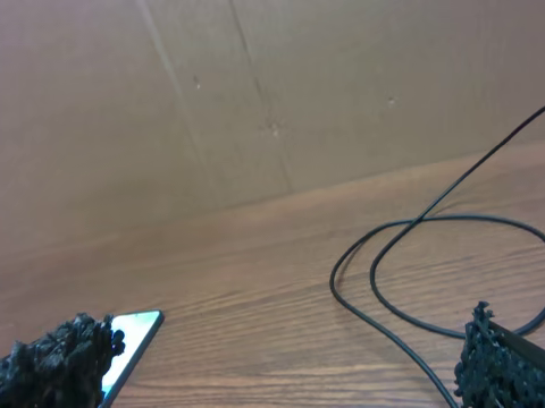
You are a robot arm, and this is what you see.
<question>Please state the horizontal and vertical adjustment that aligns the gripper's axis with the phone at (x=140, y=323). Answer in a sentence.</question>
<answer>To center the phone at (x=140, y=323) on the tool axis, the gripper moves 7.1 inches left and 9.5 inches down.</answer>
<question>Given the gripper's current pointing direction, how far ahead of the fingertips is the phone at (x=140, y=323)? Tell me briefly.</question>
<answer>10.4 inches from the fingertips.</answer>
